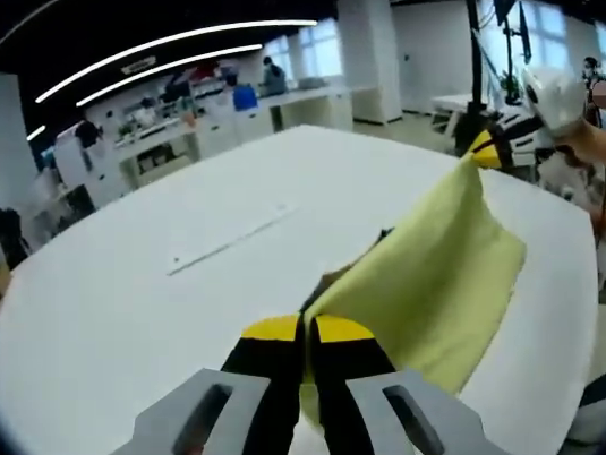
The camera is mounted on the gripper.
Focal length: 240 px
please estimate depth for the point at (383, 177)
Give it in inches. approx. 21in
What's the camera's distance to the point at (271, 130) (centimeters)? approx. 240cm
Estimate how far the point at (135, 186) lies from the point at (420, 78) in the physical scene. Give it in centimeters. approx. 496cm
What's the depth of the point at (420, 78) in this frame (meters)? approx. 3.56m
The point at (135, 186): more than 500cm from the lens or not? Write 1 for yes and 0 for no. 0
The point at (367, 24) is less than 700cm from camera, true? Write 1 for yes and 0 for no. 1
